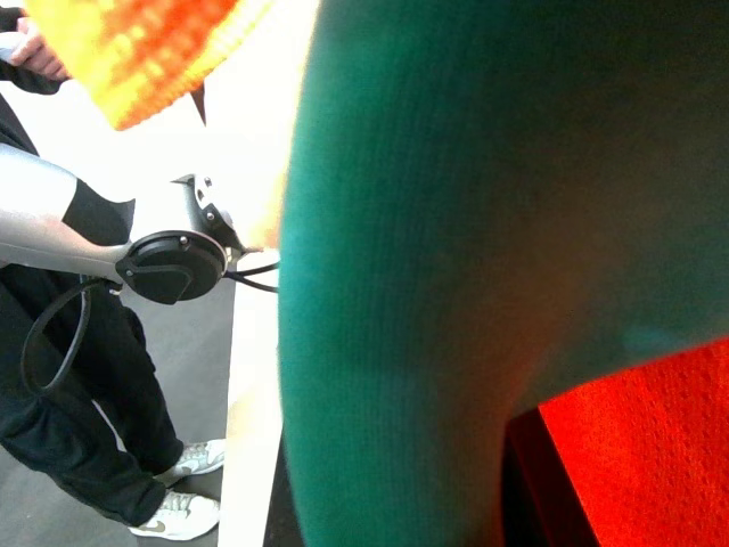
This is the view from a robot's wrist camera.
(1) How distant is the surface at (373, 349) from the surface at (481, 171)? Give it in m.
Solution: 0.024
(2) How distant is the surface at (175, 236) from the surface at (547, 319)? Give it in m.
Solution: 0.280
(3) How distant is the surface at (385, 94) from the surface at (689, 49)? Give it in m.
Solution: 0.034
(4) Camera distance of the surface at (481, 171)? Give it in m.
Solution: 0.051
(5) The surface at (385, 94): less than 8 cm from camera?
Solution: yes
